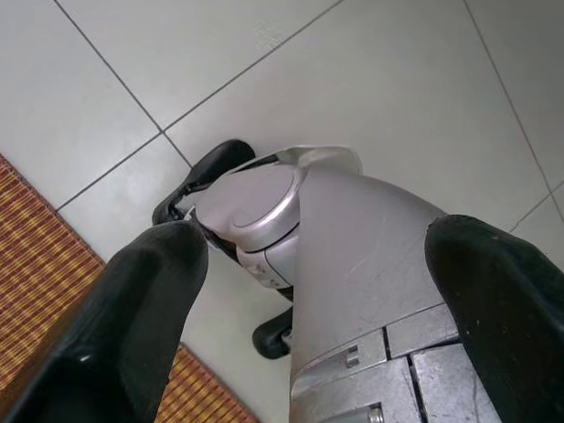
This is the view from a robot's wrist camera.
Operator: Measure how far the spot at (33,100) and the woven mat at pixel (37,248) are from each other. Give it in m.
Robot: about 0.217 m
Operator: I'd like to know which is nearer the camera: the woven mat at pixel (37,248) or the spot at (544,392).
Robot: the spot at (544,392)
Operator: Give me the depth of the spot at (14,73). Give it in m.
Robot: about 0.524 m
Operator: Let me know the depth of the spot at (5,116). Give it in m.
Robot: about 0.529 m
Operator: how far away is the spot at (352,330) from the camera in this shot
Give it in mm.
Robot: about 130 mm
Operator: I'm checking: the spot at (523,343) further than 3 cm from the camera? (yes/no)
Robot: yes
